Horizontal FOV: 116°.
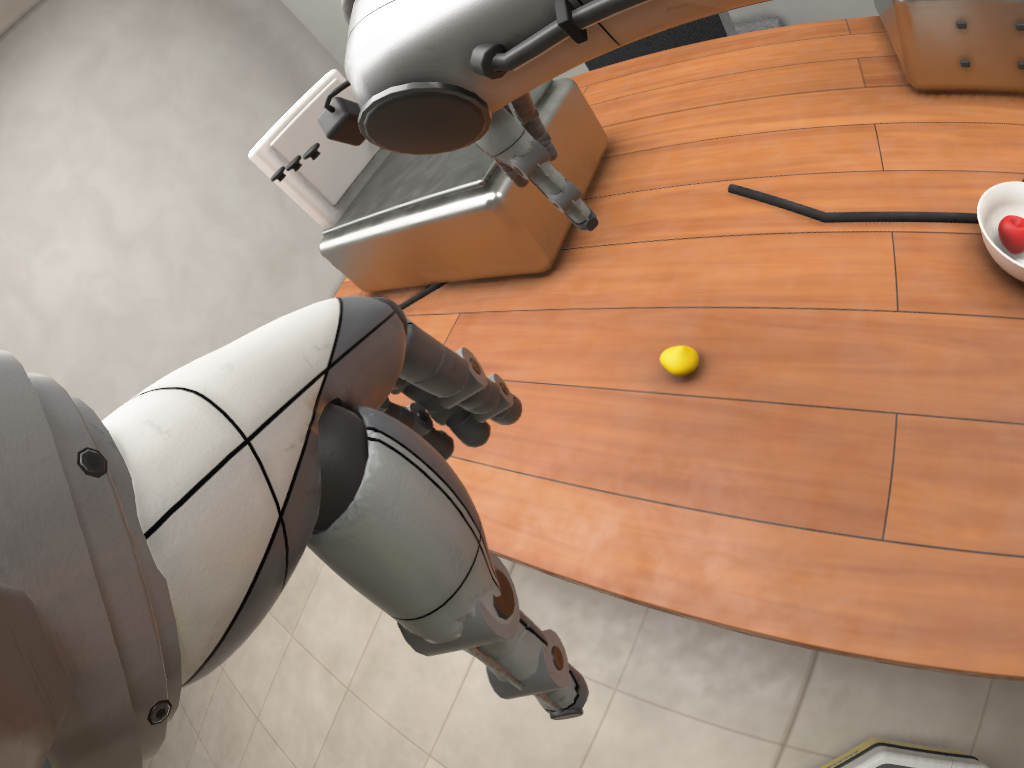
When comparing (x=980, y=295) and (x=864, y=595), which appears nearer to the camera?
(x=864, y=595)

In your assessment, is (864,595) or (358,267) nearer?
(864,595)

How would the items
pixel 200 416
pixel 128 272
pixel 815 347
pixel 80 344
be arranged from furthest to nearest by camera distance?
pixel 128 272, pixel 80 344, pixel 815 347, pixel 200 416

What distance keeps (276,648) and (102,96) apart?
10.315 feet

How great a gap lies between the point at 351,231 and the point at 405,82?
874 millimetres

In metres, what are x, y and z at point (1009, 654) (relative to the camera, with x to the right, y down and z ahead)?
(0.413, 0.225, 0.225)

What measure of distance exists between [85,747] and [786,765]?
1268 millimetres

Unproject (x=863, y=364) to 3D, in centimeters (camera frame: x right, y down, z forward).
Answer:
(37.3, -2.1, 44.4)

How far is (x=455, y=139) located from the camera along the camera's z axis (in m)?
0.18

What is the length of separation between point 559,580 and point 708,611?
39.32 inches

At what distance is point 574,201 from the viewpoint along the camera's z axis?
33.4 centimetres

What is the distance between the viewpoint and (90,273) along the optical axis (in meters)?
2.07

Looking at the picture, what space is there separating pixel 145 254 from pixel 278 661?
2.30m

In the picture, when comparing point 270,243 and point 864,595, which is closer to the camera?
point 864,595

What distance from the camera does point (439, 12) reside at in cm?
13.0

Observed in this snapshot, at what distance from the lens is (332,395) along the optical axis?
8.7cm

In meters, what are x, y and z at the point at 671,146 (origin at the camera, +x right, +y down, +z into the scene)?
(0.293, -0.437, 0.825)

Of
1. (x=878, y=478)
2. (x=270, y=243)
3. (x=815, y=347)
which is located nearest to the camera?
(x=878, y=478)

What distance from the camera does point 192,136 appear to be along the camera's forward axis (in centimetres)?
241.0

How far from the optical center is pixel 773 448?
0.46 meters

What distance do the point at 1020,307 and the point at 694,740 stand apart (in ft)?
3.56

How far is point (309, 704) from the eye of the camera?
1.56 m

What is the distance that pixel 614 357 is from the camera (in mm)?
645
